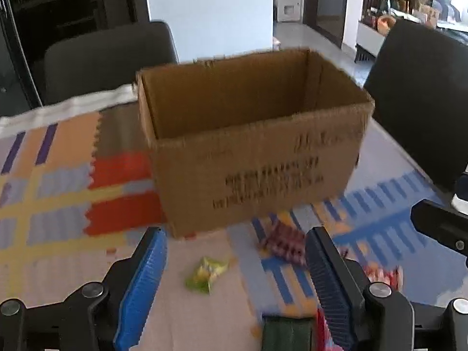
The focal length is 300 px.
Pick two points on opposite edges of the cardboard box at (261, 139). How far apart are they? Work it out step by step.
Physical size ≈ 20.3 cm
Opposite edges: (244, 53), (277, 212)
Apparent size = √((277 - 244)² + (212 - 53)²) = 162 px
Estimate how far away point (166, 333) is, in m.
0.256
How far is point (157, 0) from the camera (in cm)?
118.2
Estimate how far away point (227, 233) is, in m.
0.348
